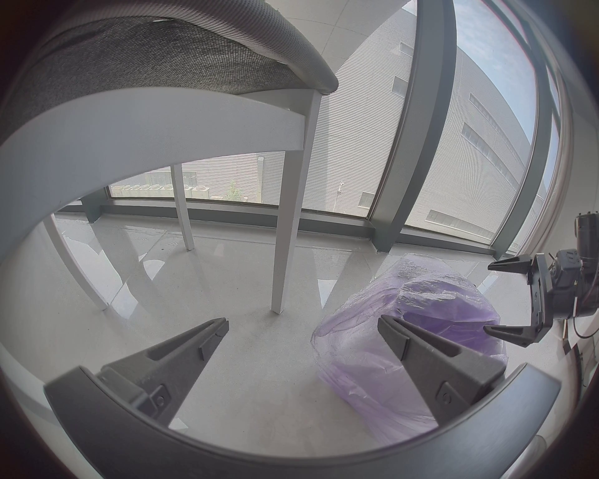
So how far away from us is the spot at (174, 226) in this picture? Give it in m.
0.565
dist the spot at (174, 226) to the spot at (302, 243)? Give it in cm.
53.3
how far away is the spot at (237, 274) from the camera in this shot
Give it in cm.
44.5
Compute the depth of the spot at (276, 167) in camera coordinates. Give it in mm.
594
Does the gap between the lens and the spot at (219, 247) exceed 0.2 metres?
Yes.
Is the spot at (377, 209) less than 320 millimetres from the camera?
No.
